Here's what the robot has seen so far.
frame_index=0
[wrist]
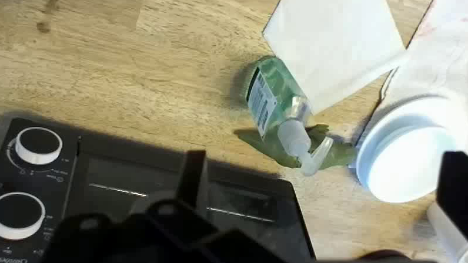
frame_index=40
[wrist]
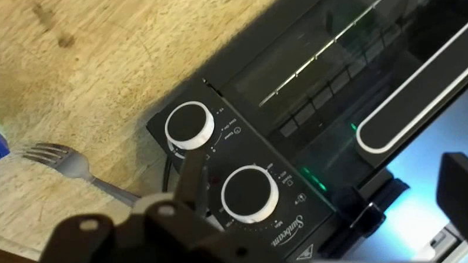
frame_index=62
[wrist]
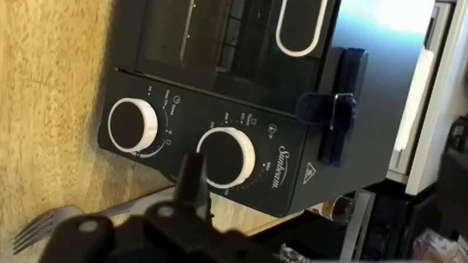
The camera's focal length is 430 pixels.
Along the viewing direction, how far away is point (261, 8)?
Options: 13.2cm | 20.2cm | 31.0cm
31.0cm
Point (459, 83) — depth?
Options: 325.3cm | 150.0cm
150.0cm
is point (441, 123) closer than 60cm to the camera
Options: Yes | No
No
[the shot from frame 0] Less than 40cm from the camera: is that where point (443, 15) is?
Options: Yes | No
No
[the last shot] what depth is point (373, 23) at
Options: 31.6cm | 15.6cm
31.6cm
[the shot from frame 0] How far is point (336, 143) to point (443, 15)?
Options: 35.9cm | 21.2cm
21.2cm
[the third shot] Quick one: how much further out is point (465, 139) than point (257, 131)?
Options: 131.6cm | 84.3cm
131.6cm
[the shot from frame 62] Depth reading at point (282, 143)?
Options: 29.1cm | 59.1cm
29.1cm
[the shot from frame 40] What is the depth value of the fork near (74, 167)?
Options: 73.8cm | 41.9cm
41.9cm
